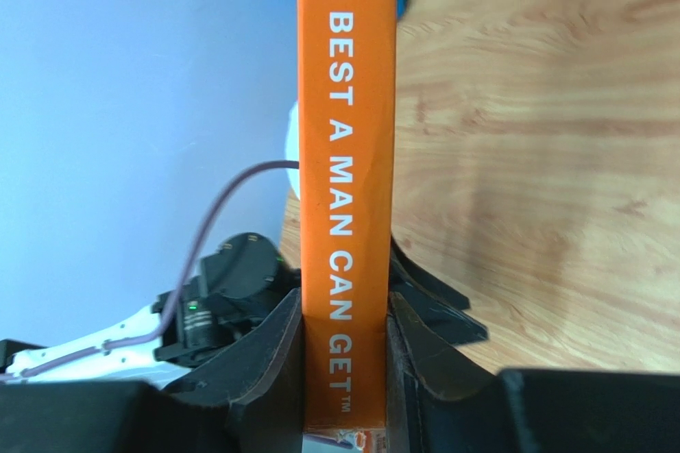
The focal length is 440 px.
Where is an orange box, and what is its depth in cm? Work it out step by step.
Pixel: (345, 26)
Edges: (301, 217), (390, 217)
Span in the image = 390 - 301 = 89 px
Real span ≈ 2.2 cm
Depth = focal length * real span / span in the image = 440 * 2.2 / 89 = 10.9 cm
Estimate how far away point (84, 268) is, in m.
0.746
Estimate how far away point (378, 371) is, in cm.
12.0
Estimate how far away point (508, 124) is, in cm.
45.2
